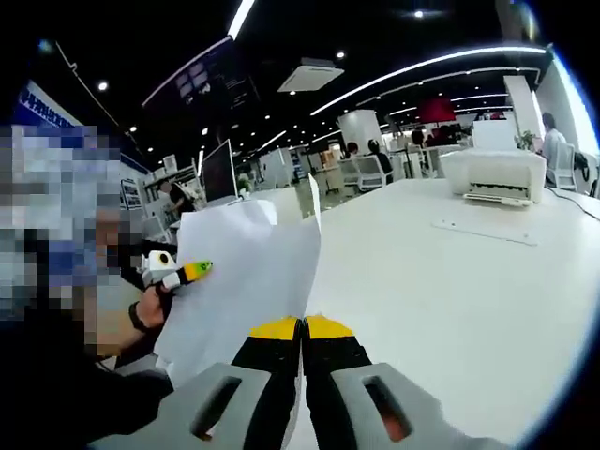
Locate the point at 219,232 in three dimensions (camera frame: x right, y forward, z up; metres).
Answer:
(-0.137, 0.318, -0.007)

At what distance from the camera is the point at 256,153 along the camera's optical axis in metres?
4.85

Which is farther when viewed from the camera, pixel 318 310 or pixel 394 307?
pixel 318 310

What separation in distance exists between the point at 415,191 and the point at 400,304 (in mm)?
661

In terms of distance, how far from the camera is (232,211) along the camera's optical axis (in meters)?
0.33

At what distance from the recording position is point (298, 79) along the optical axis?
2.59 m

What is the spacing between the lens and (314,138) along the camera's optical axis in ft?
16.14

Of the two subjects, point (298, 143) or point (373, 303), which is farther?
point (298, 143)

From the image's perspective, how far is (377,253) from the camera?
0.37 m

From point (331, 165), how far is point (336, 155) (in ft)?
1.11

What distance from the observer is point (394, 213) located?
555mm

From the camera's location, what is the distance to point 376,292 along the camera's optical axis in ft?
0.87

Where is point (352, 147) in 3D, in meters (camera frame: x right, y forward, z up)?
(0.961, 3.319, 1.470)

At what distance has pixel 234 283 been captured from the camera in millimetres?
274

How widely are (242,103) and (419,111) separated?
290.4cm

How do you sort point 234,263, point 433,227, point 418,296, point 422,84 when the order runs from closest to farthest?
point 418,296
point 234,263
point 433,227
point 422,84

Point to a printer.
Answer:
[493, 174]
